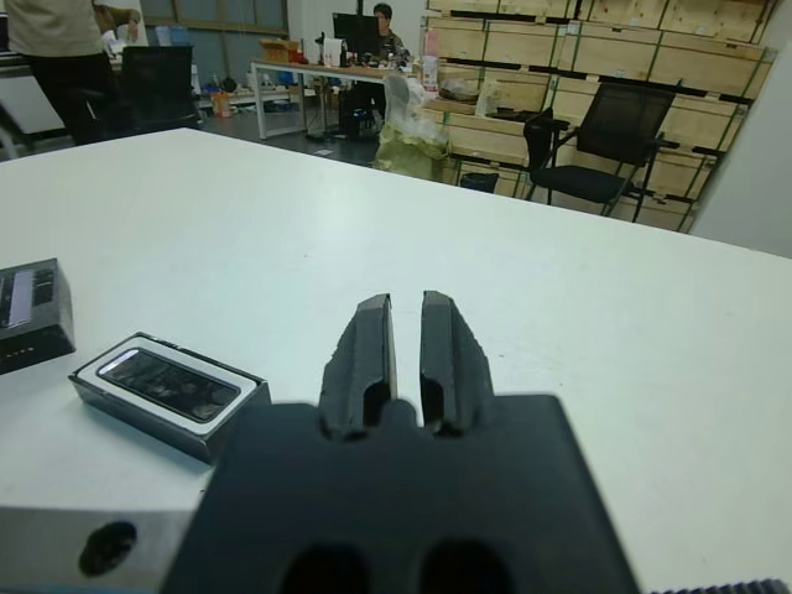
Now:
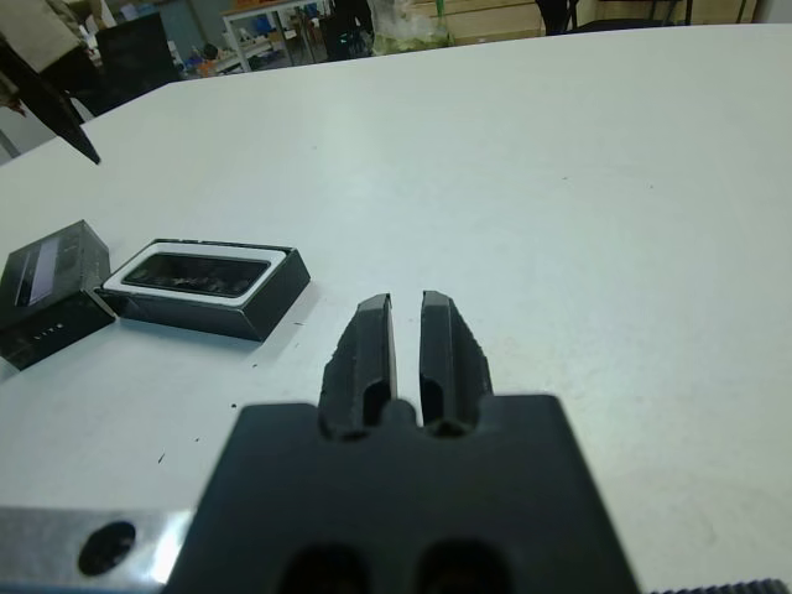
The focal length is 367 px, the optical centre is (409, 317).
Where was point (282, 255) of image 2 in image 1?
[253, 385]
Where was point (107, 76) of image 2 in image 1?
[121, 80]
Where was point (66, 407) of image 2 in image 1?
[14, 491]
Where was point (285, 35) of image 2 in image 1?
[304, 92]
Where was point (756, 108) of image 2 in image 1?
[659, 326]
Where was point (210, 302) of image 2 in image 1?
[177, 424]
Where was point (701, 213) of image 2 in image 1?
[592, 423]
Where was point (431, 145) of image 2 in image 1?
[404, 285]
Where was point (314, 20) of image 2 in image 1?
[335, 88]
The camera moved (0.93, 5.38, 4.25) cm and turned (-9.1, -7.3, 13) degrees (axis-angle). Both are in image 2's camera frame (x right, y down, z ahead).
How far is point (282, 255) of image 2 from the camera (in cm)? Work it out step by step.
Same point in image 1: (253, 385)
Lens distortion: small
With the camera's turn undone = (253, 385) rotated by (9.1, 7.3, -13) degrees = (320, 351)
Disparity in y = 351 − 255 = 96 px
Pixels from centre = 351 − 317 = 34 px
Depth = (focal length × move down − pixels from centre × move ahead) ÷ disparity = (367 × 5.38 − 34 × 4.25) ÷ 96 = (1974.46 − 144.5) ÷ 96 = 1829.96 ÷ 96 = 19.1 cm
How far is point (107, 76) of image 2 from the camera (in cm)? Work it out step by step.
Same point in image 1: (121, 80)
Lens distortion: too large to triangulate
Depth by eye ≈ 163.5 cm
